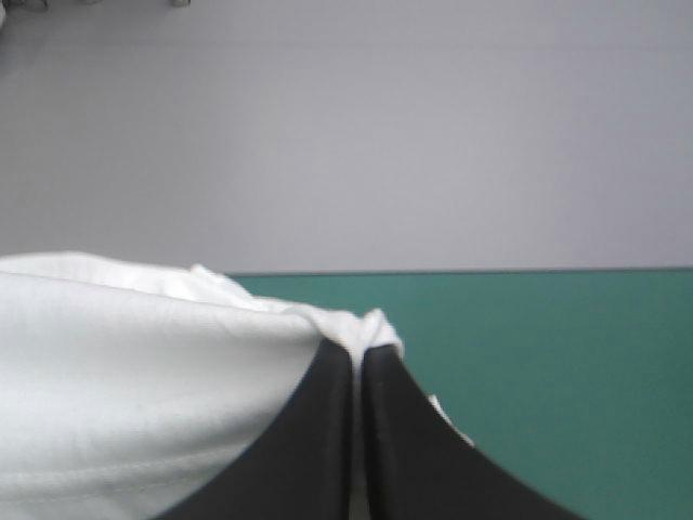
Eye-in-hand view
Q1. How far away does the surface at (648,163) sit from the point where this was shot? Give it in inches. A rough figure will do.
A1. 21 in from the camera.

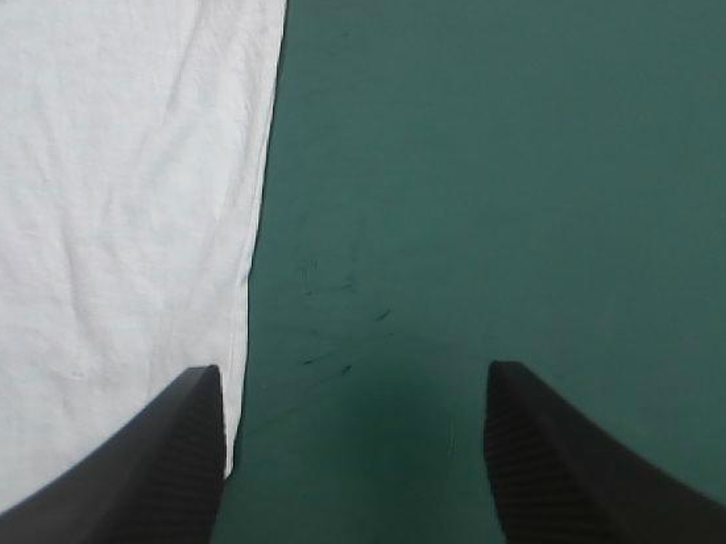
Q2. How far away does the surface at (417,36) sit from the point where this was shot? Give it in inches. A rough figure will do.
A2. 14 in from the camera.

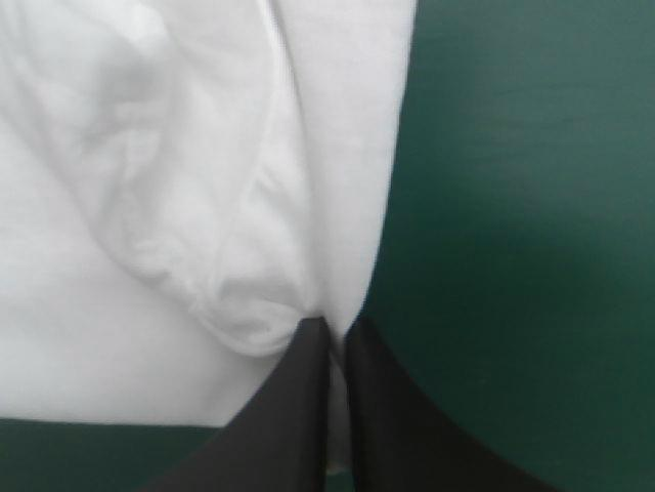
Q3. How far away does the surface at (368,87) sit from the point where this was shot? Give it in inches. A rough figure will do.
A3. 4 in from the camera.

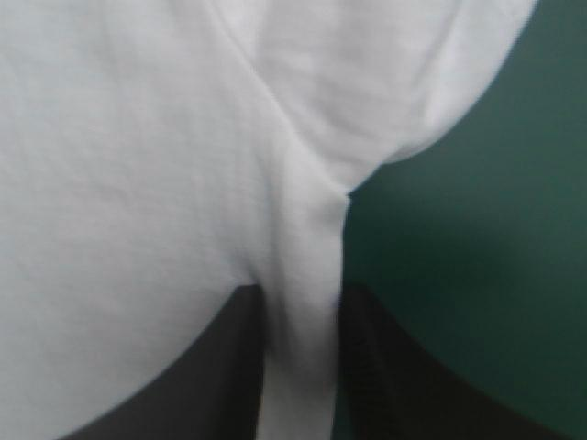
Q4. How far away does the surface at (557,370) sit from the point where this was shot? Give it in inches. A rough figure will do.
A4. 4 in from the camera.

